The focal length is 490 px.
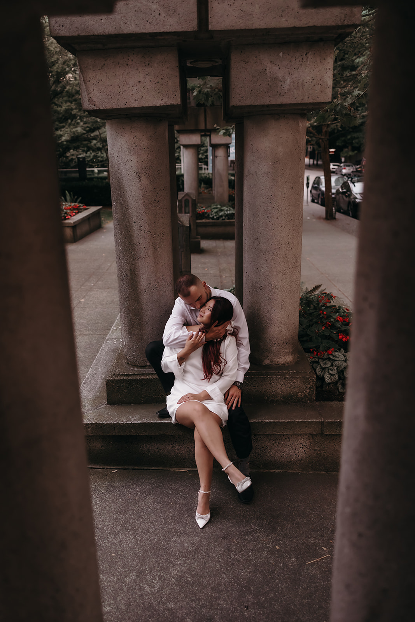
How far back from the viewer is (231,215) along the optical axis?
562 inches

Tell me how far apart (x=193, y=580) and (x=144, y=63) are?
3.57 metres

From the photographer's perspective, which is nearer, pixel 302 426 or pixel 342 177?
pixel 302 426

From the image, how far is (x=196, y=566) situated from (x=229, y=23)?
3.64 m

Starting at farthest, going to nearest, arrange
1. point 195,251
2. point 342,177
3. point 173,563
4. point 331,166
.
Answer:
point 331,166 > point 342,177 > point 195,251 > point 173,563

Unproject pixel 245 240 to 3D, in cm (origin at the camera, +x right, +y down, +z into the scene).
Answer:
(33, -61, 423)

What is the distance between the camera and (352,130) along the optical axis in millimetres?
37562

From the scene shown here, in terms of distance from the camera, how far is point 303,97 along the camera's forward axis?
12.0 ft

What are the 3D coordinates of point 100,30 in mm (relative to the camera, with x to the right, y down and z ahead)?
(-735, -1921, 3328)

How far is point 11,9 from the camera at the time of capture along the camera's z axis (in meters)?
1.16

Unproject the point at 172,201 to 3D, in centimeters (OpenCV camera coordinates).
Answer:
(-34, -105, 465)

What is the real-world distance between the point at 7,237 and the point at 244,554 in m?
2.79

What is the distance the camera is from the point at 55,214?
1318 mm

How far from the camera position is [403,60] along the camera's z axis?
1.13 metres

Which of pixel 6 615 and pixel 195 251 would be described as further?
pixel 195 251

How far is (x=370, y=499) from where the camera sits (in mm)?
1341

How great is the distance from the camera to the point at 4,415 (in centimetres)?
130

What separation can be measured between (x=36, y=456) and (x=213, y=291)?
283 cm

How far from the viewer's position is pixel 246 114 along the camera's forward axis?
153 inches

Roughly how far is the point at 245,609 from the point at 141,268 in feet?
8.60

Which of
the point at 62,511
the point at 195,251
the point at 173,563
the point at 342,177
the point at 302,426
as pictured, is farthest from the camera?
the point at 342,177

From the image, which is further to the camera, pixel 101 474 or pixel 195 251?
pixel 195 251

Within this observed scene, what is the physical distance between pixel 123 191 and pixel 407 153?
3.13 metres
